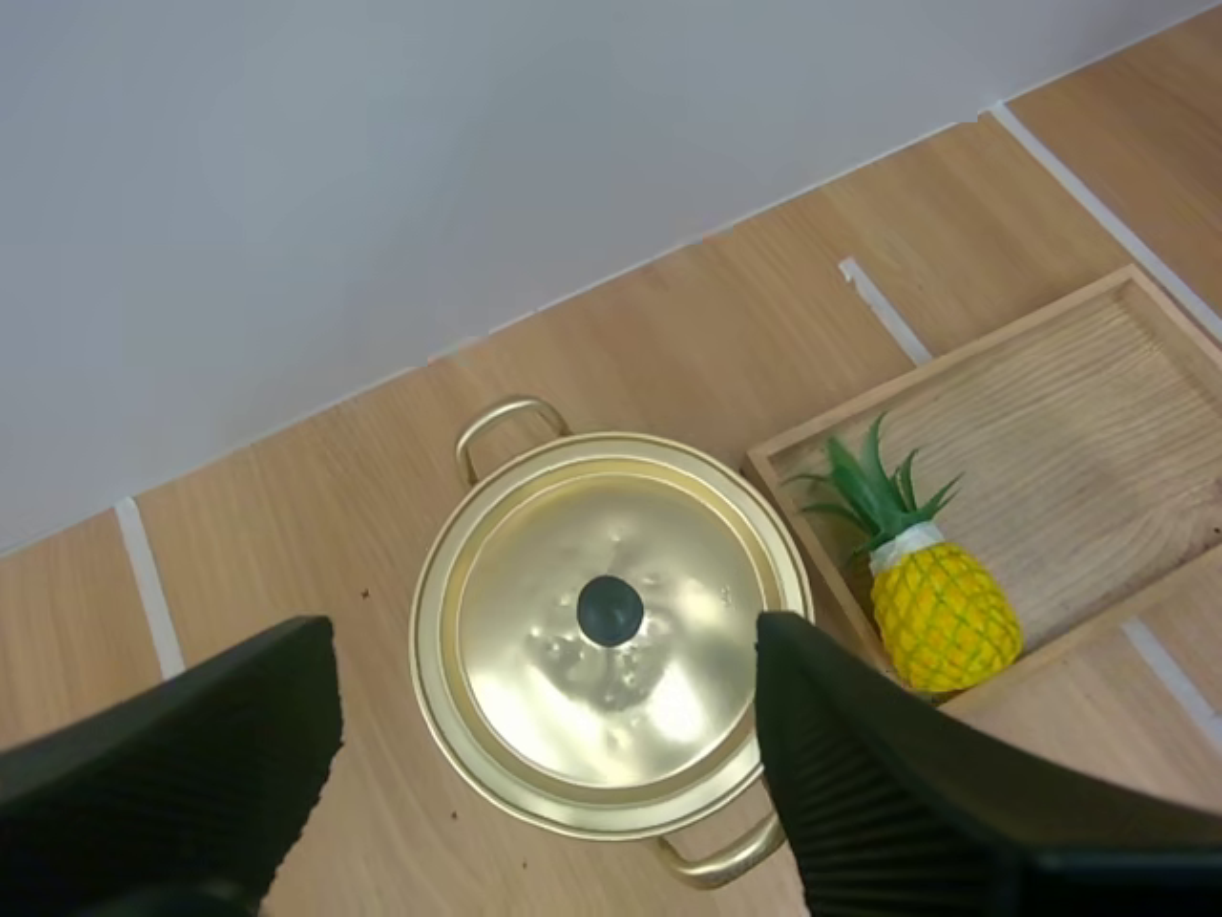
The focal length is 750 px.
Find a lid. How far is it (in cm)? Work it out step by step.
Pixel: (686, 658)
Edges: (539, 828), (666, 440)
Apparent size = √((666 - 539)² + (828 - 440)²) = 408 px
Actual size ≈ 17.1 cm
Depth = focal length × actual size / apparent size = 750 × 17.1 / 408 = 31.4 cm
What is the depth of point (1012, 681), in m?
0.347
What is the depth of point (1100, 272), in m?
0.456
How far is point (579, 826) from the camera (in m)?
0.286
